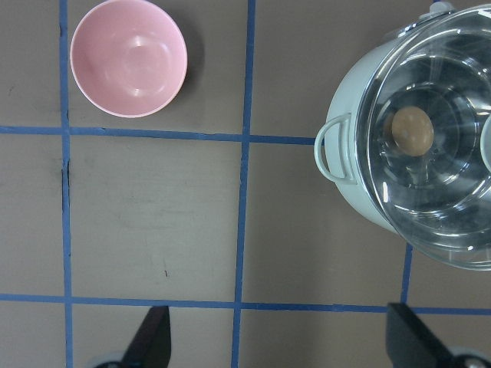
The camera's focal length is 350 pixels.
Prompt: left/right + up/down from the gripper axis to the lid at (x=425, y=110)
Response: 8.2 in to the right, then 4.7 in up

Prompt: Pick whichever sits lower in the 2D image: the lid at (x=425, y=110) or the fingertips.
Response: the fingertips

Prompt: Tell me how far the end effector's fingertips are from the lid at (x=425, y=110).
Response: 14.8 in

